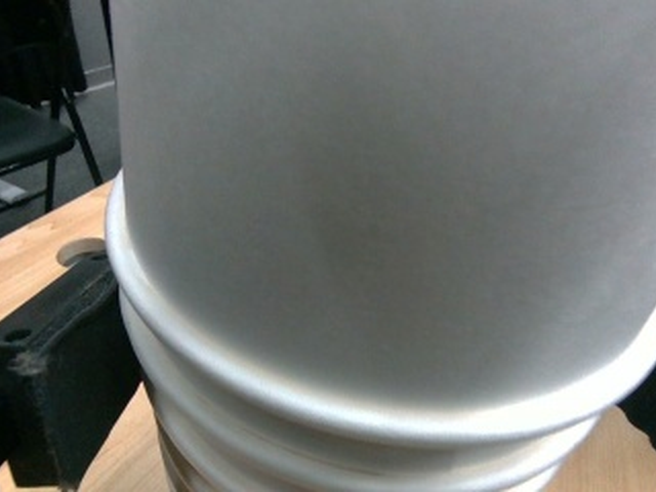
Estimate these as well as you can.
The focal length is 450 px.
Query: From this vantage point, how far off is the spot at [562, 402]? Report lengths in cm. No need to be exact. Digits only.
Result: 5
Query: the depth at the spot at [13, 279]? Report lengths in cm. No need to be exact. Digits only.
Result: 40
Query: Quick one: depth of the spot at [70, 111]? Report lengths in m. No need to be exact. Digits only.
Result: 1.09
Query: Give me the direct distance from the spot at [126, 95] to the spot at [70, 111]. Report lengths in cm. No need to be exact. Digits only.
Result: 126
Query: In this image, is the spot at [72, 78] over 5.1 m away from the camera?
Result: No.
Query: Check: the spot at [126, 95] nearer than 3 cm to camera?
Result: No.
